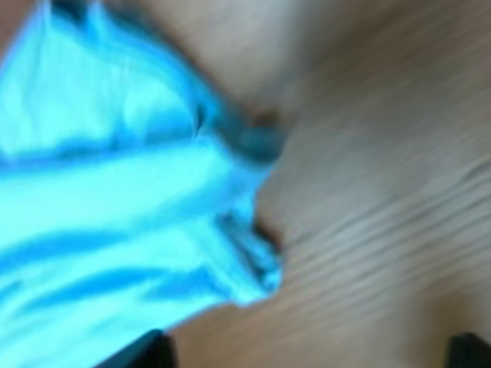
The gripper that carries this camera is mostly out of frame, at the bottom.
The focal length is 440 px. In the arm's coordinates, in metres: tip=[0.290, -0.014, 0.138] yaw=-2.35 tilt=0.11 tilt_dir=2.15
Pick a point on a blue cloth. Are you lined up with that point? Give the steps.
Blue cloth: at (74, 238)
Where the gripper would land: (318, 116)
Error right in the image ≈ -0.140 m
Error up in the image ≈ -0.071 m
Image right, in the arm's axes = (cos(yaw), sin(yaw)) = (cos(-2.35), sin(-2.35)) = (-0.703, -0.711)
Image up, in the arm's axes = (-sin(yaw), cos(yaw)) = (0.711, -0.703)
Move = error right × image right + error up × image up = -0.140 × (-0.703, -0.711) + (-0.071) × (0.711, -0.703) = (0.048, 0.149) m
New position = tip + move = (0.290, -0.014) + (0.048, 0.149) = (0.338, 0.135) m
Distance to move = √(0.048² + 0.149²) = 0.157 m
Lined up (within 0.02 m)? 0.157 ≥ 0.02, so no
